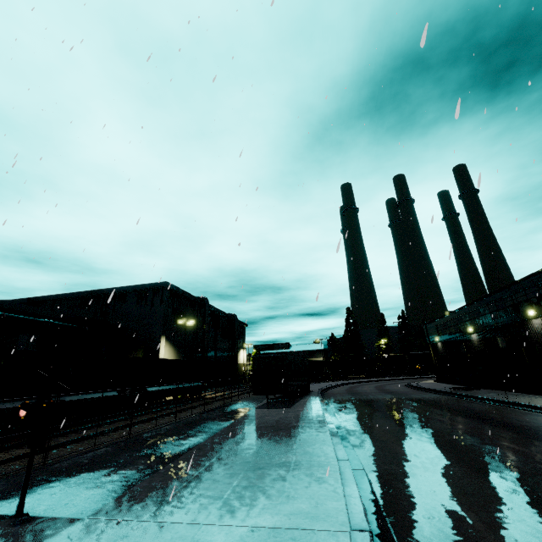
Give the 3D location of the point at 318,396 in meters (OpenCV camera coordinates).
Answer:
(4.58, 12.04, 25.95)

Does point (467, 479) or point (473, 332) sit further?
point (473, 332)

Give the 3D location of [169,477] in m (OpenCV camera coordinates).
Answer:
(-2.67, 5.43, 7.14)

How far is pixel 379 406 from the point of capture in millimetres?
19969

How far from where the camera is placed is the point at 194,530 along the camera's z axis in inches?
183

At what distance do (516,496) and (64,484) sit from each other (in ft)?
37.0

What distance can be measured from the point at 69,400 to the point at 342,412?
16559mm

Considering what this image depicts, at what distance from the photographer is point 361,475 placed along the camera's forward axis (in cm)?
713

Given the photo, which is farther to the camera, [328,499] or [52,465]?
[52,465]

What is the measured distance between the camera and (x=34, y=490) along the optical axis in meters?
7.27

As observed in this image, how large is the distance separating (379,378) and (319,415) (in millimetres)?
52852

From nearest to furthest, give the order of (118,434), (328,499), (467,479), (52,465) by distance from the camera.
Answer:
1. (328,499)
2. (467,479)
3. (52,465)
4. (118,434)

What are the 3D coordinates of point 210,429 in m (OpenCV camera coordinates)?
(-3.36, 8.81, 15.03)

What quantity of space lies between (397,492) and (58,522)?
7.04m

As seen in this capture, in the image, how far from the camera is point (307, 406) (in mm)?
19844

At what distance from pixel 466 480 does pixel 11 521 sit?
997cm

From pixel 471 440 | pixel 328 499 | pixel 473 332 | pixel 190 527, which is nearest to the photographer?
pixel 190 527

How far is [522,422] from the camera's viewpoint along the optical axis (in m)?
12.6

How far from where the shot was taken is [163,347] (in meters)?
37.8

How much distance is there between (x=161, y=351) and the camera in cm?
3728

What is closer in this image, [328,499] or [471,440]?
[328,499]

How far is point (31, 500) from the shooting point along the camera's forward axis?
6781 millimetres

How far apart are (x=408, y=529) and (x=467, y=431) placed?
9.06 m
